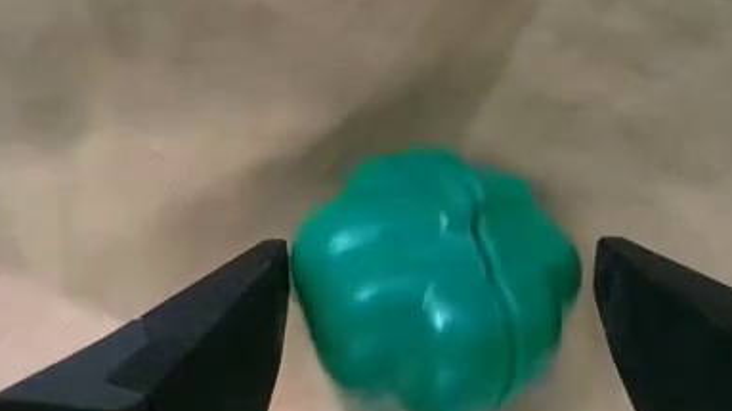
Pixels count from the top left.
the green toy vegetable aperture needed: 45 millimeters
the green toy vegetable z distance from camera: 91 millimeters
